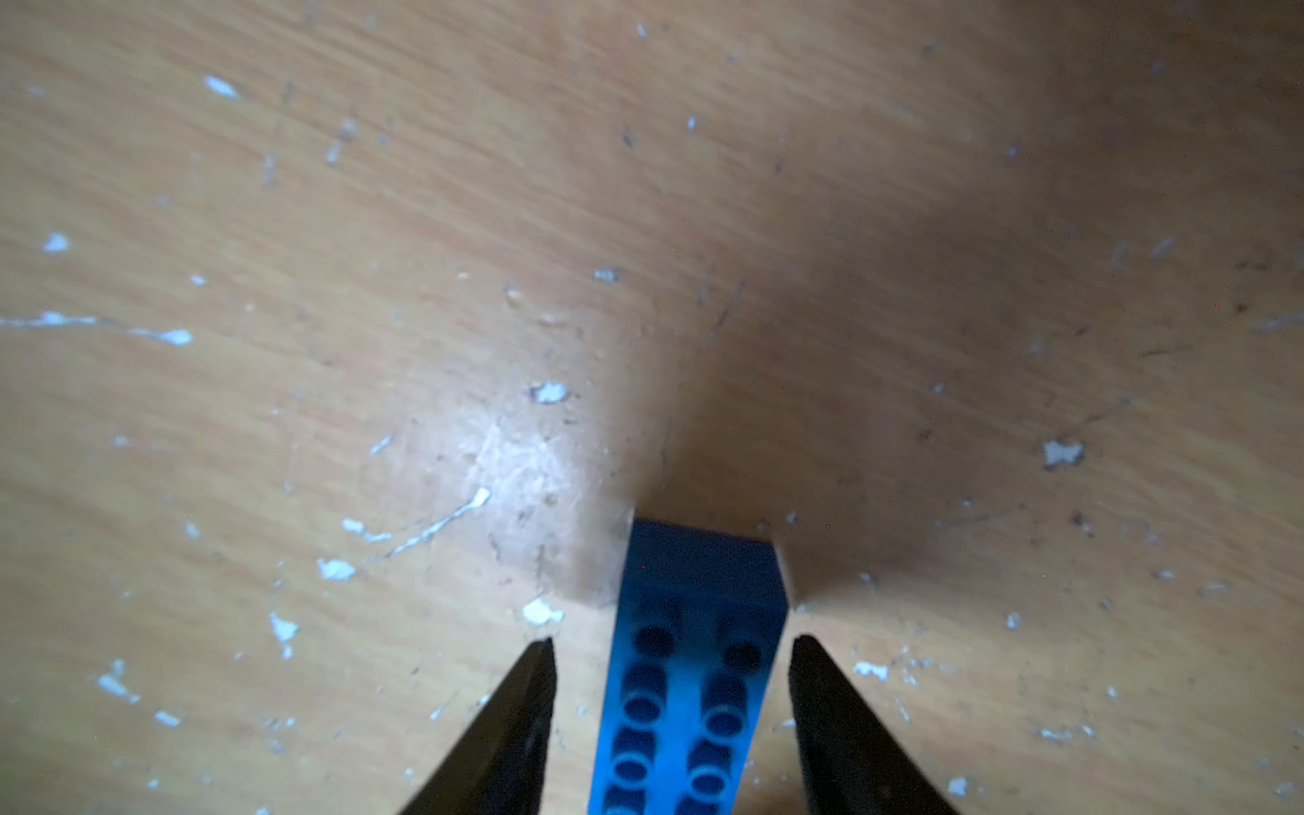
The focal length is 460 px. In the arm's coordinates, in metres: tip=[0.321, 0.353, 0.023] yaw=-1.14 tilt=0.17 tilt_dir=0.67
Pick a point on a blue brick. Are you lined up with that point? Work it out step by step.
Blue brick: at (703, 601)
Going straight down, the gripper lands at: (663, 664)
Gap right in the picture ≈ 0.008 m
Gap up in the picture ≈ 0.019 m
Picture right, in the arm's axes = (cos(yaw), sin(yaw)) = (cos(-1.14), sin(-1.14)) = (0.418, -0.909)
Picture up, in the arm's axes = (-sin(yaw), cos(yaw)) = (0.909, 0.418)
Move = gap right × picture right + gap up × picture up = 0.008 × (0.418, -0.909) + 0.019 × (0.909, 0.418) = (0.021, 0.001) m
Goal = tip + move = (0.321, 0.353) + (0.021, 0.001) = (0.342, 0.354) m
Length of the move = √(0.021² + 0.001²) = 0.021 m
Lined up (within 0.02 m)? 0.021 ≥ 0.02, so no
